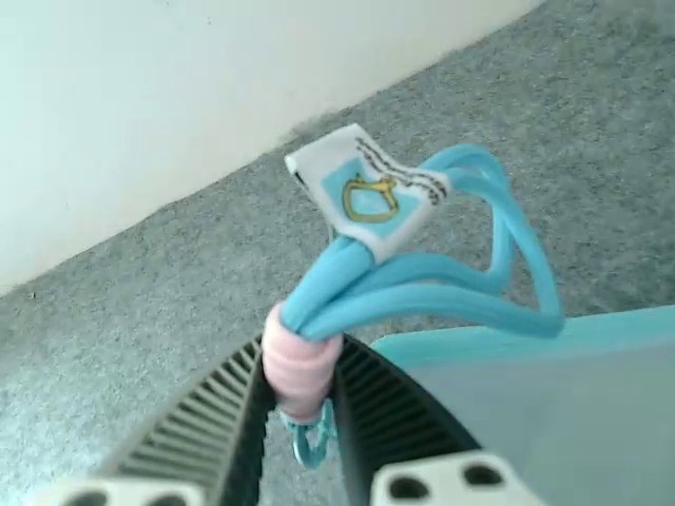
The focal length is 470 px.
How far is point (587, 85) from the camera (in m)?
0.324
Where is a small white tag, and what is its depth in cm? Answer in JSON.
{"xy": [375, 199], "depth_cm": 10.2}
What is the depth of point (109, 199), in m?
0.446
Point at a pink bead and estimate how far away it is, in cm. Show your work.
Position in the image: (299, 366)
Opposite edges: (263, 355), (332, 375)
Span in pixels = sqrt((332 - 263)^2 + (375 - 355)^2) = 72 px
True span: about 1.6 cm
Depth = focal length * true span / span in pixels = 470 * 1.6 / 72 = 10.4 cm
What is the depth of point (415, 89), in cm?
38.7
